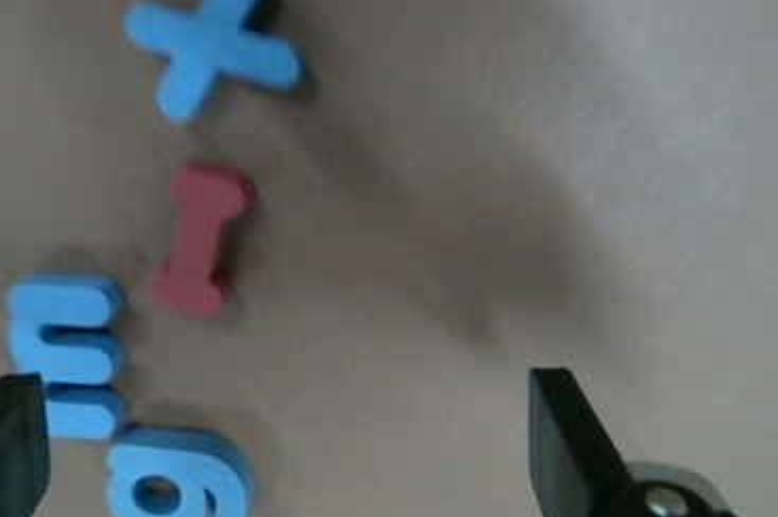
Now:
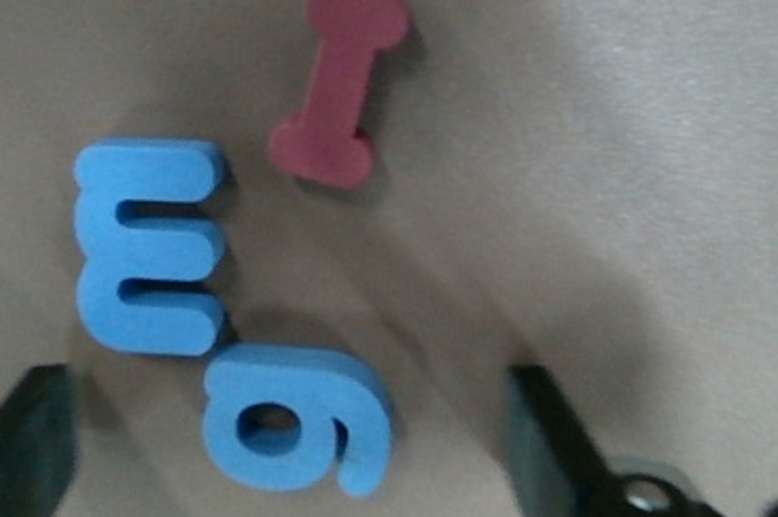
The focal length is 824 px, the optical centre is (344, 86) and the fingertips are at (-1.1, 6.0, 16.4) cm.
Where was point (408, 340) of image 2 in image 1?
[265, 426]
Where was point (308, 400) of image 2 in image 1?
[185, 474]
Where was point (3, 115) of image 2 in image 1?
out of view
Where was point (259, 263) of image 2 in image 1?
[151, 368]
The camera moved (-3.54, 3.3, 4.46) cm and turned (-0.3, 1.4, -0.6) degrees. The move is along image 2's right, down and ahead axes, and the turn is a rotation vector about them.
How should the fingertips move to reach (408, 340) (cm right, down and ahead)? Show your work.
Same point in image 1: (265, 426)
Lens distortion: small
Without the rotation = (265, 426) rotated by (0.3, -1.4, 0.6) degrees = (241, 421)
Shift in x = 241 − 408 = -167 px
Pixels from centre = 241 − 344 = -103 px
Depth = (focal length × move right − pixels from centre × move ahead) / shift = (824 × (-3.54) − (-103) × 4.46) / (-167) = (-2916.96 − (-459.38)) / (-167) = -2457.58 / (-167) = 14.7 cm
Right of the camera = (x − centre x) × depth / focal length = (408 − 344) × 14.7 / 824 = 1.1 cm
Down from the camera = (y − centre y) × depth / focal length = (340 − 86) × 14.7 / 824 = 4.5 cm
From the fingertips = (right, down, depth) − fingertips = (1.1, 4.5, 14.7) − (-1.1, 6.0, 16.4) = (2.2, -1.5, -1.7) cm
Between the fingers? maybe
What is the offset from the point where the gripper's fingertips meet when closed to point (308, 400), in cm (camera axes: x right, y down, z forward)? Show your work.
Same point in image 1: (185, 474)
Lens distortion: small
Without the rotation = (185, 474) rotated by (0.3, -1.4, 0.6) degrees = (160, 469)
Shift in x = 160 − 308 = -148 px
Pixels from centre = 160 − 344 = -184 px
Depth = (focal length × move right − pixels from centre × move ahead) / shift = (824 × (-3.54) − (-184) × 4.46) / (-148) = (-2916.96 − (-820.64)) / (-148) = -2096.32 / (-148) = 14.2 cm
Right of the camera = (x − centre x) × depth / focal length = (308 − 344) × 14.2 / 824 = -0.6 cm
Down from the camera = (y − centre y) × depth / focal length = (400 − 86) × 14.2 / 824 = 5.4 cm
From the fingertips = (right, down, depth) − fingertips = (-0.6, 5.4, 14.2) − (-1.1, 6.0, 16.4) = (0.5, -0.6, -2.2) cm
Between the fingers? yes
